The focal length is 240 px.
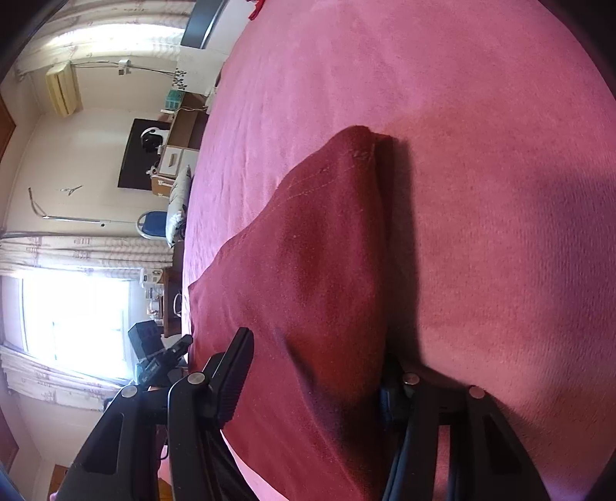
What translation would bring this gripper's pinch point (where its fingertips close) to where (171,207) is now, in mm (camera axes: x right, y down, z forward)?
(-851, -426, 1190)

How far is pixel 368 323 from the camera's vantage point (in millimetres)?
88

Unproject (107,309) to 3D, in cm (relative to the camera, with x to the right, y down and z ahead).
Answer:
(-194.5, 40.5, 171.4)

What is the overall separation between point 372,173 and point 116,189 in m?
2.63

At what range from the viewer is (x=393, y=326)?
3.75 inches

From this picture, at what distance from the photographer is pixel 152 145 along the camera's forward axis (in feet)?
5.48

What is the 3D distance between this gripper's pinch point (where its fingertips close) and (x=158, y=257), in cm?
208.6

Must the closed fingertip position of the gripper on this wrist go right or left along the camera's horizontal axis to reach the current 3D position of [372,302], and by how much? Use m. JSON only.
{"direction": "right", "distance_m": 0.025}

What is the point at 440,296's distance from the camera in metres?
0.08

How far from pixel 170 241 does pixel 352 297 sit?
1.62 metres

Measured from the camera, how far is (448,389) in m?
0.07

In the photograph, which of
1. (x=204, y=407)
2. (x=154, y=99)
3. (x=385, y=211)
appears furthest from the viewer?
(x=154, y=99)

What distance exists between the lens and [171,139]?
1.66 meters

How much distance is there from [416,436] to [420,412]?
1.0cm

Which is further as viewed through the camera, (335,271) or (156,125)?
(156,125)

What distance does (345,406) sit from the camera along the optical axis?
87 millimetres

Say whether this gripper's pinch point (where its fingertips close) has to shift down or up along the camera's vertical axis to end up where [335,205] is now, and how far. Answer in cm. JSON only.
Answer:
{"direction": "up", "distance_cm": 6.6}

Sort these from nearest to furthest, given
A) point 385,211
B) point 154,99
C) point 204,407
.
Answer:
1. point 204,407
2. point 385,211
3. point 154,99

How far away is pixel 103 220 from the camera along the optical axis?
1.63 m

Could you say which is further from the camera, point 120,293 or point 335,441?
point 120,293

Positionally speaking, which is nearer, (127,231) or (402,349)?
(402,349)

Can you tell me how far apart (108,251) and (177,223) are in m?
0.97

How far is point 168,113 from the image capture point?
5.439ft

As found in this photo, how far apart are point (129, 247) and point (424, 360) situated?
225.2 cm

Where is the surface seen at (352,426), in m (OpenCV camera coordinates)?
(0.021, 0.067, 0.083)

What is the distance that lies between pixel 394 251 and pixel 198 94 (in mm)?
2428

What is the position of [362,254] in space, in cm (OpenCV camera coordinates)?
(2.4, -0.6, 9.5)
